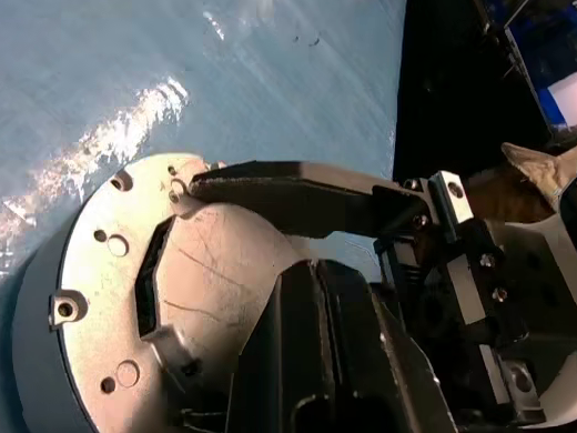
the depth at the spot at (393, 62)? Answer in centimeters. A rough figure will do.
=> 47
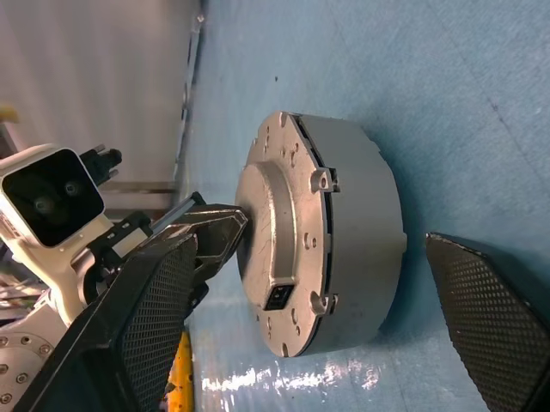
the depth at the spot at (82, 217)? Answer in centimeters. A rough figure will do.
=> 18
